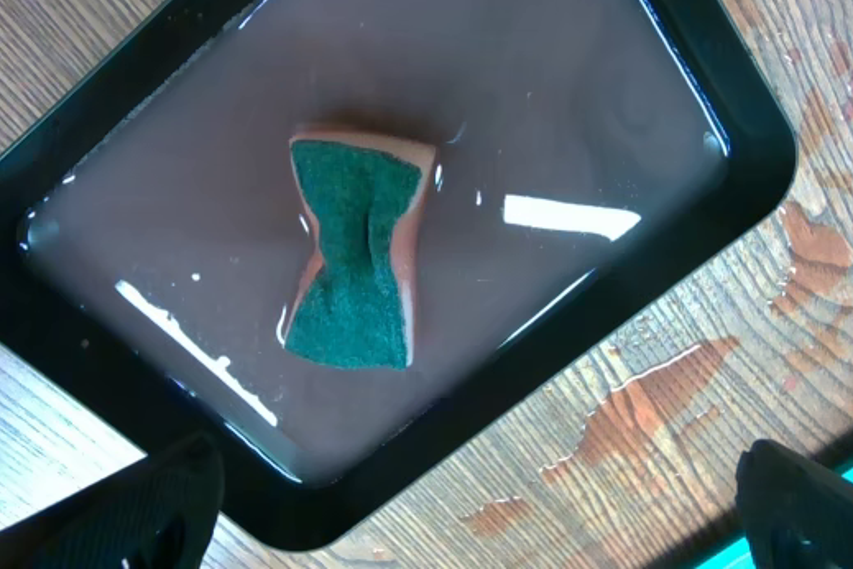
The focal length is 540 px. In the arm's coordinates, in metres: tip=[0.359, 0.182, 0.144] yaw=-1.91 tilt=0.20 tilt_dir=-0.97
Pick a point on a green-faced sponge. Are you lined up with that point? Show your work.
Green-faced sponge: pixel (360, 171)
Spot straight below the gripper: (438, 256)
Error right in the image ≈ -0.029 m
Error up in the image ≈ 0.039 m
Image right, in the arm's axes = (cos(yaw), sin(yaw)) = (cos(-1.91), sin(-1.91)) = (-0.333, -0.943)
Image up, in the arm's axes = (-sin(yaw), cos(yaw)) = (0.943, -0.333)
Move = error right × image right + error up × image up = -0.029 × (-0.333, -0.943) + 0.039 × (0.943, -0.333) = (0.046, 0.014) m
New position = tip + move = (0.359, 0.182) + (0.046, 0.014) = (0.405, 0.196) m
Distance to move = √(0.046² + 0.014²) = 0.048 m
Lined up (within 0.02 m)? 0.048 ≥ 0.02, so no
